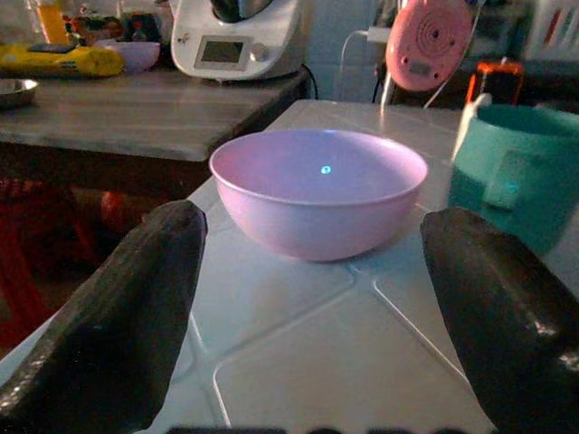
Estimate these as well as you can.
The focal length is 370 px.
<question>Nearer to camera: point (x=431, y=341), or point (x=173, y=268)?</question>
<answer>point (x=173, y=268)</answer>
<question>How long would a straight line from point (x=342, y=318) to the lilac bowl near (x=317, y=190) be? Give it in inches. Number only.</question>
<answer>5.2</answer>
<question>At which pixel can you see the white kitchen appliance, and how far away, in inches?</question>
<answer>(x=237, y=37), 32.0 in</answer>
